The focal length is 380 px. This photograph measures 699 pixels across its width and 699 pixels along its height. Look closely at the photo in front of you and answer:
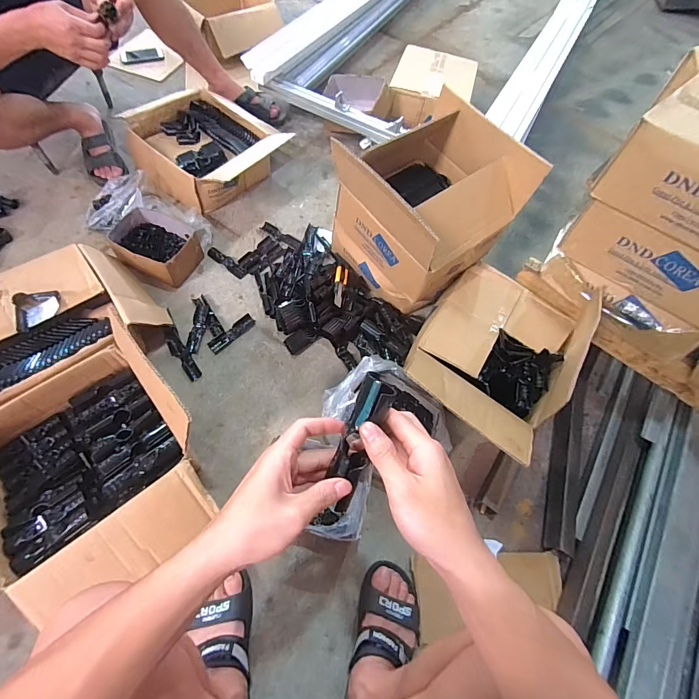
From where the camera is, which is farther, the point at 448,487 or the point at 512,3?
the point at 512,3

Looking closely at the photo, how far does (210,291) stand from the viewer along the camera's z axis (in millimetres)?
972

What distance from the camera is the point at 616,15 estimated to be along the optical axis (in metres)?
1.946

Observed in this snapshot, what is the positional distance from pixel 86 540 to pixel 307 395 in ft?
1.576

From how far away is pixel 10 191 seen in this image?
103.4cm

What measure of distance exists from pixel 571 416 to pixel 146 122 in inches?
55.05

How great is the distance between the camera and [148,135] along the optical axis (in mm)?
1076

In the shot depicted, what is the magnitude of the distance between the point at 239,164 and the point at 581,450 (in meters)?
1.093

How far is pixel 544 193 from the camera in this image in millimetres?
1277

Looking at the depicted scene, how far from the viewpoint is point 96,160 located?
108.1 centimetres

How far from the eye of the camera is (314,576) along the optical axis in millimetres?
741

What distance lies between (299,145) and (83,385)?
100.8cm

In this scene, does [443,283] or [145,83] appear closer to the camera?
[443,283]

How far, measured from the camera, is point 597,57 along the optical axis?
5.747ft

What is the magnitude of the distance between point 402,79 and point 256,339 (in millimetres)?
1062

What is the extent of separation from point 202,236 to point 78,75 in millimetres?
927

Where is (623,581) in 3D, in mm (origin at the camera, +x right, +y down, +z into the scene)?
(506, 428, 760)

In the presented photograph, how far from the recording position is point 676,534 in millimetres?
797

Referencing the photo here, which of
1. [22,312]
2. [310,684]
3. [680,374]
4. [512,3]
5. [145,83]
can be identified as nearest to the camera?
[310,684]

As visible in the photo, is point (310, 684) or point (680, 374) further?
point (680, 374)

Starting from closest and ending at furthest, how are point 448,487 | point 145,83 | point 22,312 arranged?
point 448,487 < point 22,312 < point 145,83

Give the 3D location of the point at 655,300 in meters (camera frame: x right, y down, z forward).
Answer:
(0.570, -0.095, 0.741)

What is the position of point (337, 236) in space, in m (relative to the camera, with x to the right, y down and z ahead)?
(-0.035, -0.307, 0.998)
